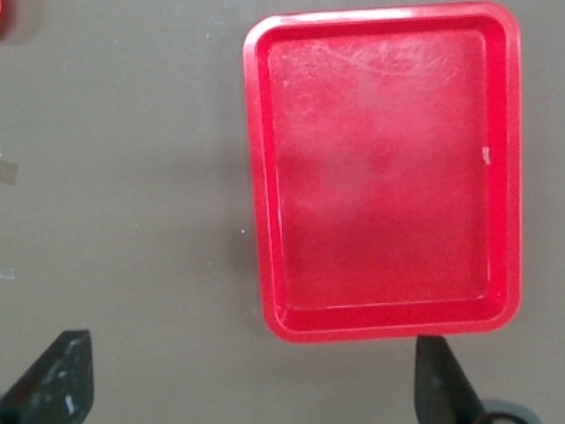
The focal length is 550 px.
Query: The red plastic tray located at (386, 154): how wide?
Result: 263 mm
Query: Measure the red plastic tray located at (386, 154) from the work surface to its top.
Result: 29 mm
